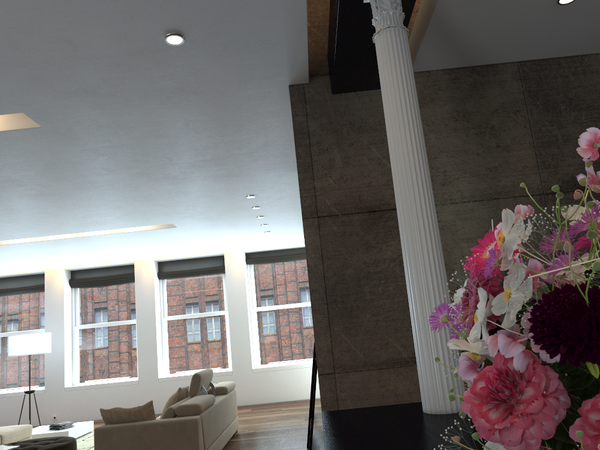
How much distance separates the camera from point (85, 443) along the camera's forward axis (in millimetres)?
7482

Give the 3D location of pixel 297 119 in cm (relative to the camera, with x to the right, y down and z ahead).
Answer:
(-1, -73, 360)

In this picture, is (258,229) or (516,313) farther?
(258,229)

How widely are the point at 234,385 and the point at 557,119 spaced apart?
5.48 meters

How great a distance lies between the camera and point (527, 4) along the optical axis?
2968 millimetres

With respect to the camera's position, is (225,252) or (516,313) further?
(225,252)

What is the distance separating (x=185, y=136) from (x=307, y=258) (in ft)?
5.59

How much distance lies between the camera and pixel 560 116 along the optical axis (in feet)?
11.6

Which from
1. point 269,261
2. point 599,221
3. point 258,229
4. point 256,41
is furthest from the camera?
point 269,261

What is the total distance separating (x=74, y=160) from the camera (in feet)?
15.4

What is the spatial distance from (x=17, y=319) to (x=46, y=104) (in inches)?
345

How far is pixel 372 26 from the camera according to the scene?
285 centimetres

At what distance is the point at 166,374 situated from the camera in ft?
34.3

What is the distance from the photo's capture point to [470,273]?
0.66 metres

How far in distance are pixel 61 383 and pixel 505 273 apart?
9.48 metres

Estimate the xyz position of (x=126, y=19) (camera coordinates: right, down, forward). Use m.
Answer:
(-0.91, -1.08, 2.74)

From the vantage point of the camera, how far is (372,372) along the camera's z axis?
3.25 metres

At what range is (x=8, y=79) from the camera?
322 centimetres

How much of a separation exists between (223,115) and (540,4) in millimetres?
2276

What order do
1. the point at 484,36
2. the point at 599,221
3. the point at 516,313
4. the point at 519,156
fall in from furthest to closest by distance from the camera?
the point at 519,156 > the point at 484,36 > the point at 599,221 > the point at 516,313

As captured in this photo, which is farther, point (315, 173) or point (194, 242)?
point (194, 242)

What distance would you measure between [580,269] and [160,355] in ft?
34.9

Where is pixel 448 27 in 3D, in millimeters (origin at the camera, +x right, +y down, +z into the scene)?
(892, -1188, 3121)
